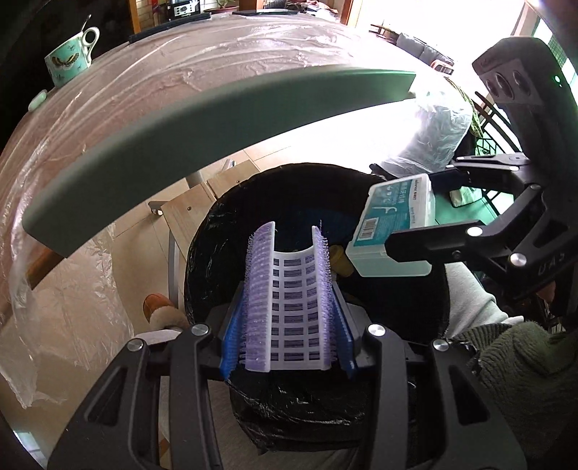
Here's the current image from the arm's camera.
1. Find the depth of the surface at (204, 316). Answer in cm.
Roughly 15.7 centimeters
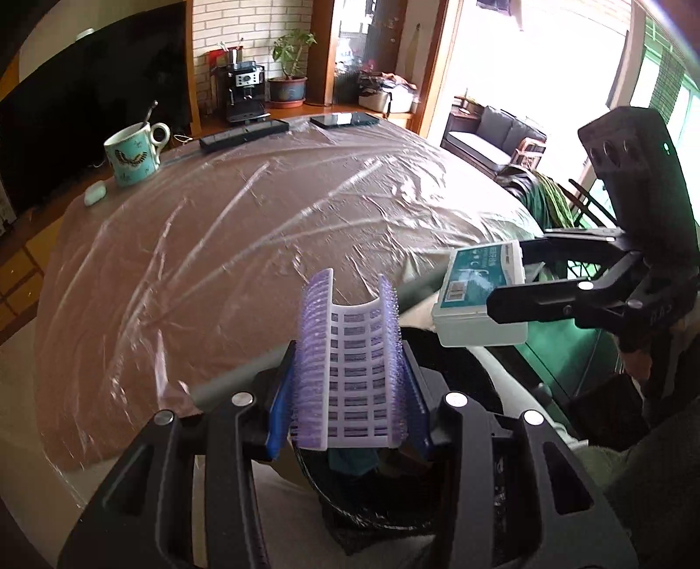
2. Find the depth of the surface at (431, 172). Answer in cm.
Roughly 37.6 centimeters
